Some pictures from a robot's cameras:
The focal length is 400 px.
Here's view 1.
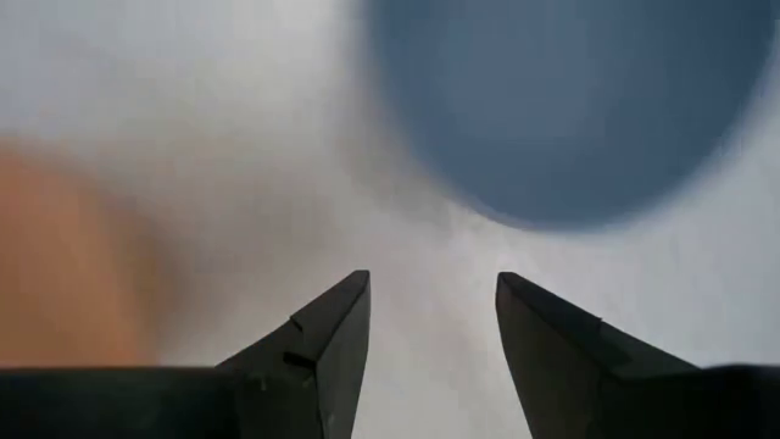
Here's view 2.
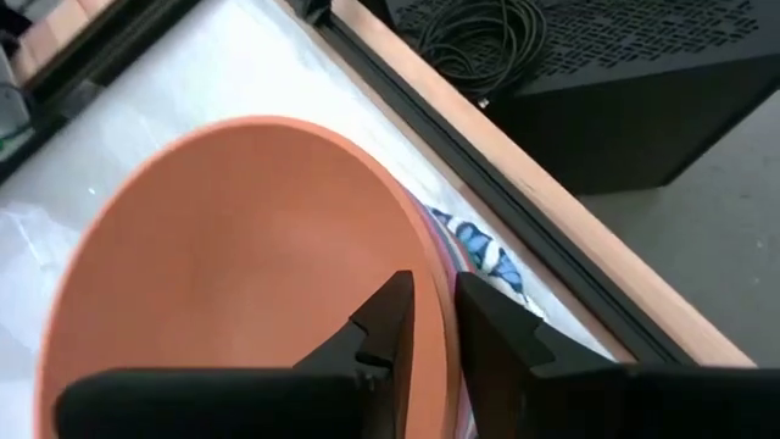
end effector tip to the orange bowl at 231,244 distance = 9.7 cm
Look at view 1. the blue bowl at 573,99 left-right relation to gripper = Right
